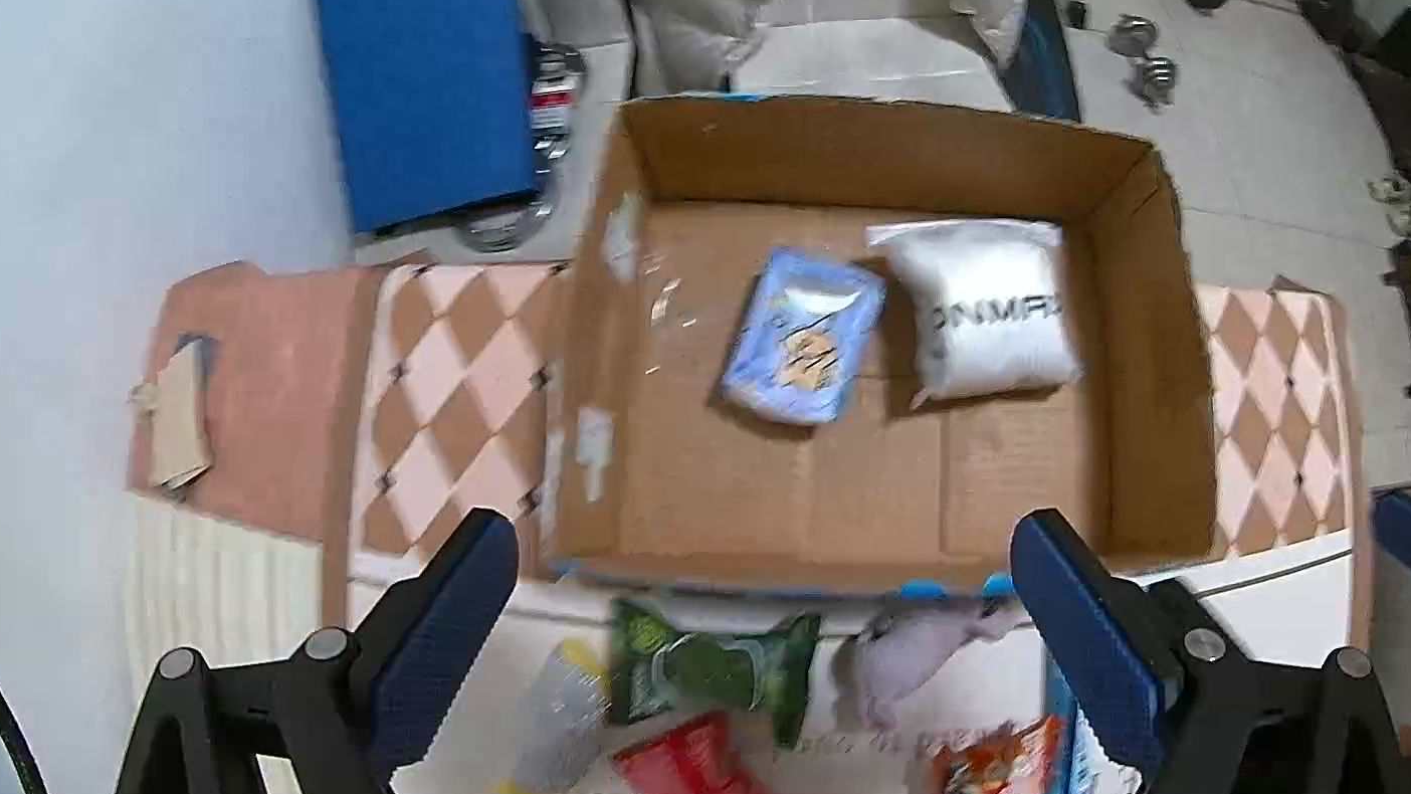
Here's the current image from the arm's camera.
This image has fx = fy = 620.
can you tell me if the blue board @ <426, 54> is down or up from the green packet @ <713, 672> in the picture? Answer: Up.
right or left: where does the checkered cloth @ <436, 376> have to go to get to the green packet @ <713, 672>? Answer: Right.
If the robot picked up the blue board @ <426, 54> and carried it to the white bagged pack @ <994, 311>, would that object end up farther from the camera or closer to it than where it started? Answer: Closer.
